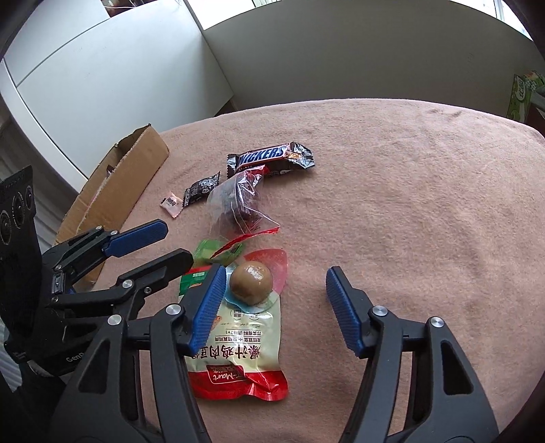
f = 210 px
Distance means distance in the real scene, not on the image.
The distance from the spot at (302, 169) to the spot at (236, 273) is 106mm.
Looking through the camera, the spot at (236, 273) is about 125mm away.
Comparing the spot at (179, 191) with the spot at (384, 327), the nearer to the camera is the spot at (384, 327).
